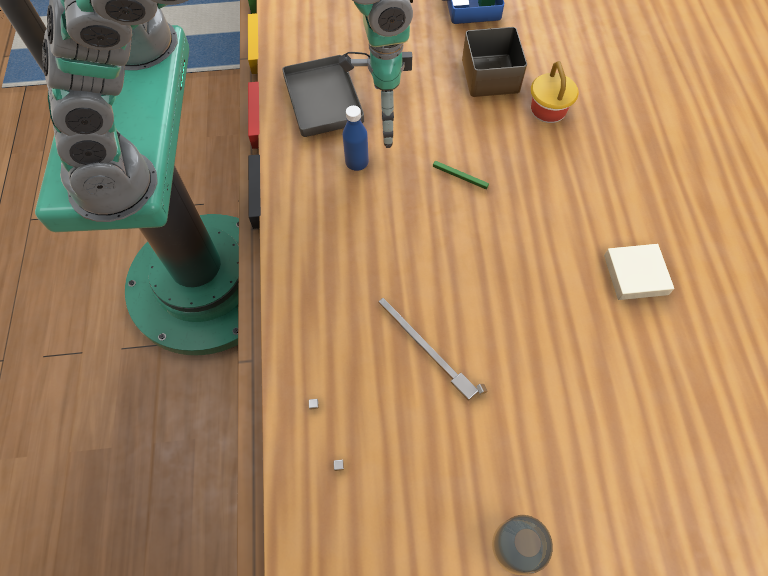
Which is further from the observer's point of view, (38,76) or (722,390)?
(38,76)

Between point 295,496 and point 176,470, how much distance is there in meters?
0.92

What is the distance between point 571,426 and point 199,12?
255.4cm

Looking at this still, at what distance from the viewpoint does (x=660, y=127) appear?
147.6 centimetres

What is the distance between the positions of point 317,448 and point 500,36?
3.630ft

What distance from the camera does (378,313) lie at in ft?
4.11

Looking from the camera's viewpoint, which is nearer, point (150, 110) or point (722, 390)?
point (722, 390)

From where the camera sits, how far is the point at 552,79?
1453mm

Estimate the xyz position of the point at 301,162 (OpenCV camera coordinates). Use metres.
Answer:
(-0.196, -0.299, 1.435)

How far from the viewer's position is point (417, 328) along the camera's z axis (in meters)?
1.24

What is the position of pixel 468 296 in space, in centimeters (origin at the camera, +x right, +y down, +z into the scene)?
(17.8, 1.8, 127.0)

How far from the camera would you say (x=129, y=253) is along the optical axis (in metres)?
2.21

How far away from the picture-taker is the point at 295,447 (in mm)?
1128

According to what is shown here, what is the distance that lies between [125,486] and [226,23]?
6.665 feet

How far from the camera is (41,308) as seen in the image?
2.11 meters

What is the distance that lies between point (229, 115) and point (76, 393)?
1.25m

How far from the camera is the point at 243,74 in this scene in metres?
1.65

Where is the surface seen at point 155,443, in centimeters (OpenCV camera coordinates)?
(-71.6, 48.8, 189.0)

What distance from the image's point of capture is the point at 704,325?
1.24 metres

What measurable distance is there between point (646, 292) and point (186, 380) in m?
1.43

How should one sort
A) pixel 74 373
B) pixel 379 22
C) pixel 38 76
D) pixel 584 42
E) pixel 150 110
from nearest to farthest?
pixel 379 22, pixel 150 110, pixel 584 42, pixel 74 373, pixel 38 76

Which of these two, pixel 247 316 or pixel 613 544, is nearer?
pixel 613 544

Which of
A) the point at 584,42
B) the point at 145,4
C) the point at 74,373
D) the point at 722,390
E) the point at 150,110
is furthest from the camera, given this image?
the point at 74,373
